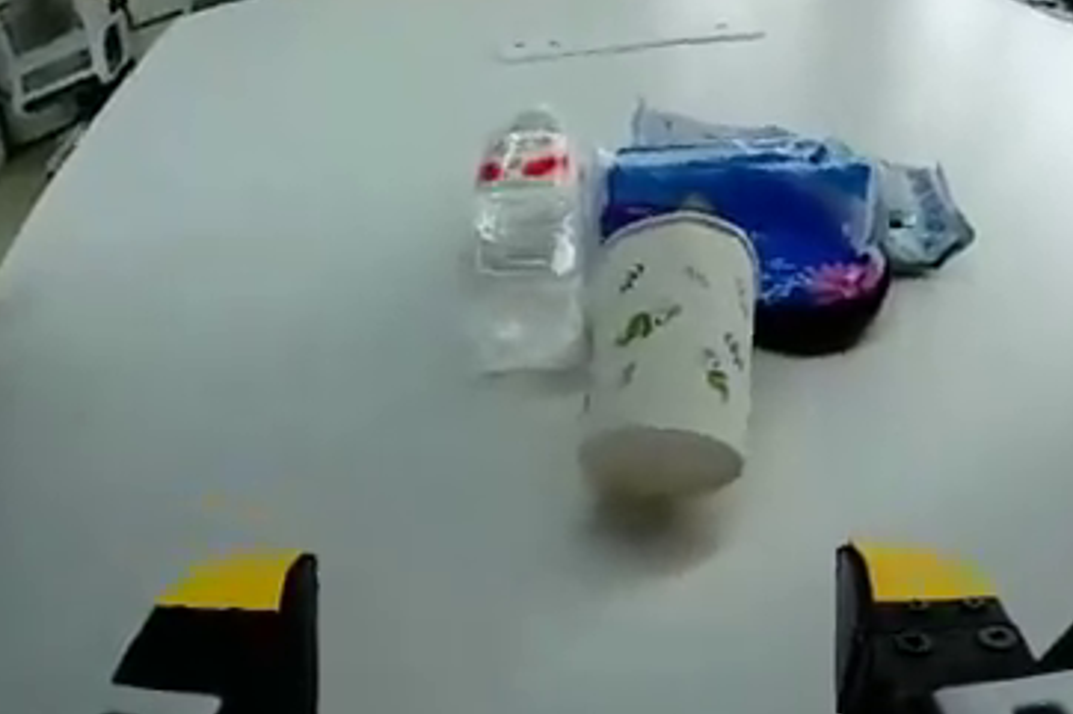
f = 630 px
how long is the white paper cup at (671,285) actually, not in the image
(in centimeters)
about 9.8 centimeters
how wide would u say the white paper cup at (671,285) is
(in centimeters)
about 5.2 centimeters
What's the camera's distance to the white paper cup at (671,285), in centimeters?
about 20.6 centimeters
